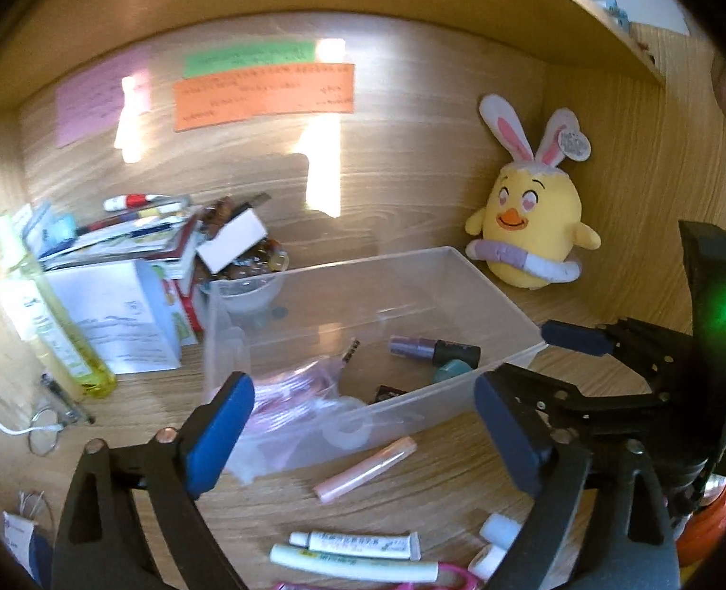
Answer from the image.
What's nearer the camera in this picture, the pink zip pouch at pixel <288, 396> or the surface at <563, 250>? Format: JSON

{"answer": "pink zip pouch at pixel <288, 396>"}

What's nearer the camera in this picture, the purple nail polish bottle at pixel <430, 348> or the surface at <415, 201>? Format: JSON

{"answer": "purple nail polish bottle at pixel <430, 348>"}

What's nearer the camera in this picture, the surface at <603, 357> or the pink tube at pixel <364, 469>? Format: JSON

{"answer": "pink tube at pixel <364, 469>"}

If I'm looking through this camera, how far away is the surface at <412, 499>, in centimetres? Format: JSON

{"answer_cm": 17.3}

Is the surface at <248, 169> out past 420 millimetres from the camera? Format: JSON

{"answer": false}

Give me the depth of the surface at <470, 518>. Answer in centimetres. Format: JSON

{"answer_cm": 15.7}

